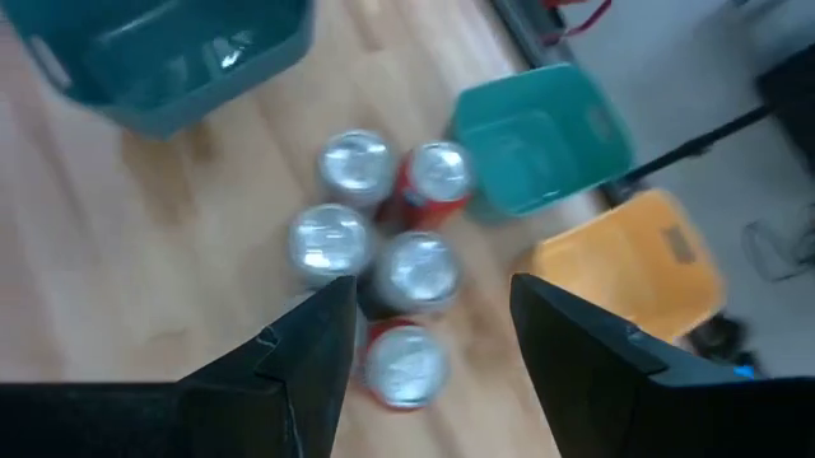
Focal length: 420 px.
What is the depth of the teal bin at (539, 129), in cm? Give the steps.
True size ~ 15.6 cm
Opposite edges: (520, 73), (555, 200)
Apparent size = sqrt((555 - 520)**2 + (200 - 73)**2) = 132 px
Distance = focal length * true size / apparent size = 420 * 15.6 / 132 = 49.6 cm
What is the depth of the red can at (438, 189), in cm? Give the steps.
True size ~ 6.0 cm
Opposite edges: (398, 173), (466, 201)
Apparent size = sqrt((466 - 398)**2 + (201 - 173)**2) = 74 px
Distance = focal length * true size / apparent size = 420 * 6.0 / 74 = 34.1 cm
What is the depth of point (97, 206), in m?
0.37
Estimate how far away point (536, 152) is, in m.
0.52
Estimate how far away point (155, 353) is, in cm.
34.8
